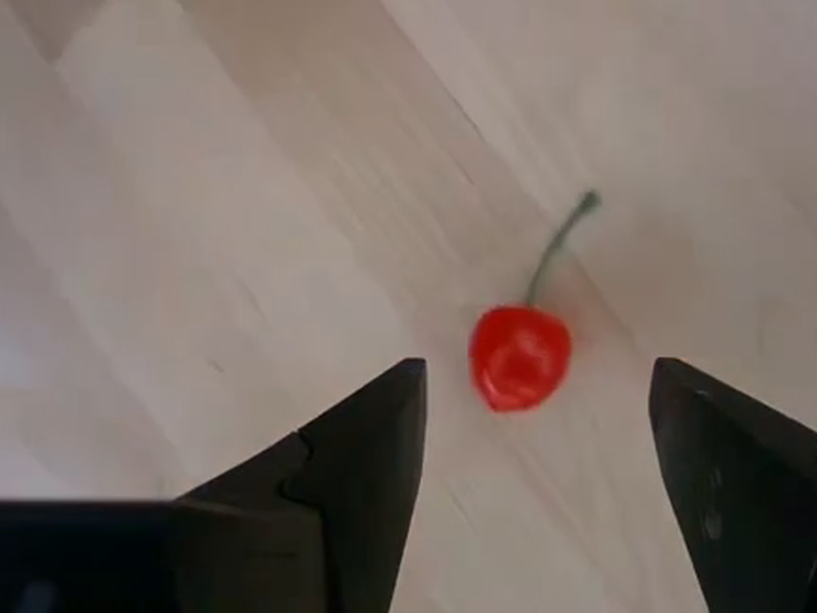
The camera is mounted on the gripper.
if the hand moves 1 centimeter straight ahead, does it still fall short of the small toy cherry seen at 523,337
Yes

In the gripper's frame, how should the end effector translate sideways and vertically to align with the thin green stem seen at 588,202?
Right 13 millimeters / up 24 millimeters

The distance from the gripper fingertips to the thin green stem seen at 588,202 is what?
50 millimeters

